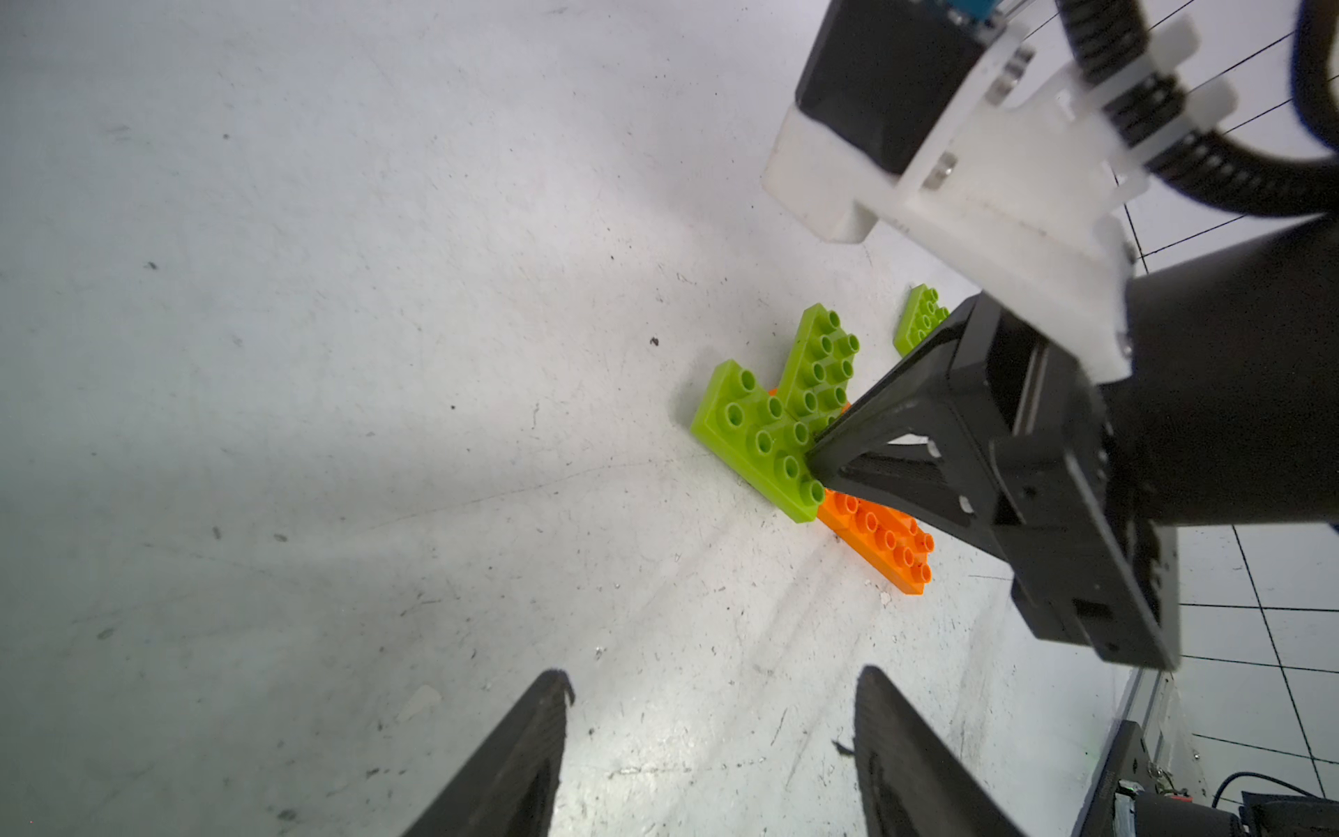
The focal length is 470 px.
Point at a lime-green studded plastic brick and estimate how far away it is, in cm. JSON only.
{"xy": [746, 428], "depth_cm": 18.0}
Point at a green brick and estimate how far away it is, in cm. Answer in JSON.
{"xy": [820, 367], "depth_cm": 20.8}
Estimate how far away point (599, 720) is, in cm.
13.8
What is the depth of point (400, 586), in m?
0.115
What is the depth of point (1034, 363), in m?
0.112
